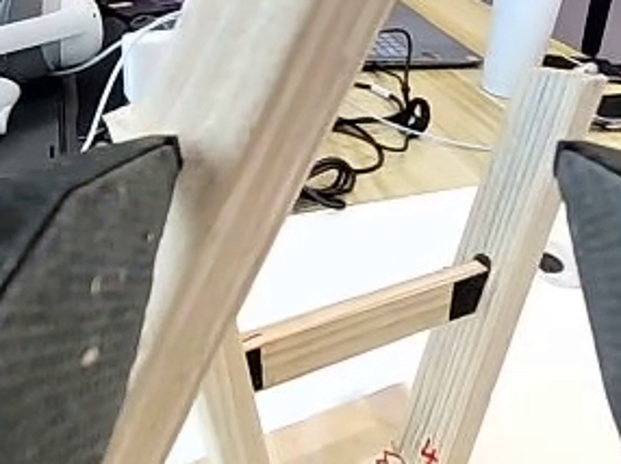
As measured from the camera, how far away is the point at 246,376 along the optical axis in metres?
0.230

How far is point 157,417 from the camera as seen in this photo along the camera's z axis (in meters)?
0.129

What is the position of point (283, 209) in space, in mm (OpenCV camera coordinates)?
(-5, -4, 116)

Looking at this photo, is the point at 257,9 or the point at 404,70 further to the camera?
the point at 404,70

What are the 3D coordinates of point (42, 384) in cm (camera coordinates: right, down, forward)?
(-2.5, 1.4, 6.7)

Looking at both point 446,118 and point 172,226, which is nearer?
point 172,226

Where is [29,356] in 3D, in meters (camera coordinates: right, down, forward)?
(-0.025, 0.011, 0.065)

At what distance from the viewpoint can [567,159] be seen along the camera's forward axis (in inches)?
3.46

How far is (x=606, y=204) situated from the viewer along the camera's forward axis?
0.080 m

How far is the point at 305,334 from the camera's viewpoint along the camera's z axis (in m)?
0.254

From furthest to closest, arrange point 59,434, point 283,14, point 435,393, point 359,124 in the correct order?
point 359,124 → point 435,393 → point 283,14 → point 59,434

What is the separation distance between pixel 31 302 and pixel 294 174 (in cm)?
5.4

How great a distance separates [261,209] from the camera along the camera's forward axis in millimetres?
111

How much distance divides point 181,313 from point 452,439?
0.820 ft

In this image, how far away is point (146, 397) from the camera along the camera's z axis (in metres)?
0.124

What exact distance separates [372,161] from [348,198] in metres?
0.081

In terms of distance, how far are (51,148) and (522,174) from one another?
46.0 cm

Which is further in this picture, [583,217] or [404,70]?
[404,70]

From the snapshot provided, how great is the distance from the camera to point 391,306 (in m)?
0.272

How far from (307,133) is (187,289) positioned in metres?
0.032

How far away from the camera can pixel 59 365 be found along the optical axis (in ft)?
0.230

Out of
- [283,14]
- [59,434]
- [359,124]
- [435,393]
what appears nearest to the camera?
[59,434]
